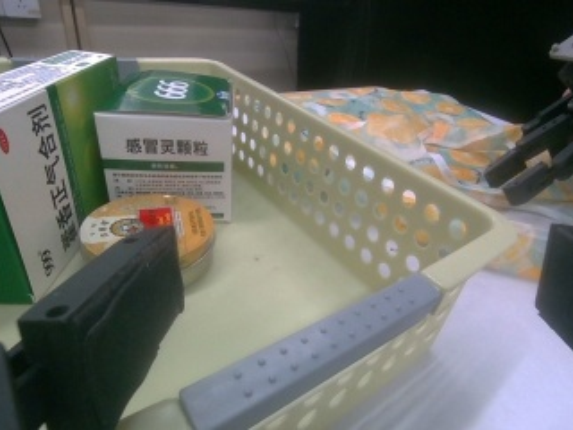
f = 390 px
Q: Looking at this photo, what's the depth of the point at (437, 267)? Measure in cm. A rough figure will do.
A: 12
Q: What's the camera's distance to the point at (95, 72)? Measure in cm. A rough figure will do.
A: 24
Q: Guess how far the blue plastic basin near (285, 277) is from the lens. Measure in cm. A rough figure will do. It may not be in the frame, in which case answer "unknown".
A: unknown
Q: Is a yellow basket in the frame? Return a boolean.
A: true
